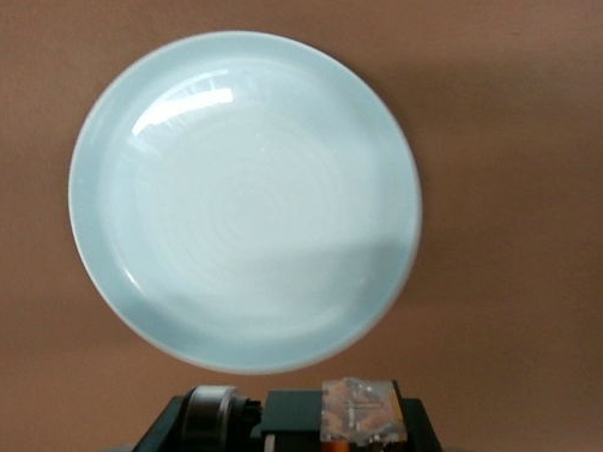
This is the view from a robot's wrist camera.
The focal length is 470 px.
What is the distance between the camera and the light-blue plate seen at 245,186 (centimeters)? That's 25.5 cm.
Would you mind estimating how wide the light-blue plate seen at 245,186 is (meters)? The light-blue plate seen at 245,186: about 0.183 m.
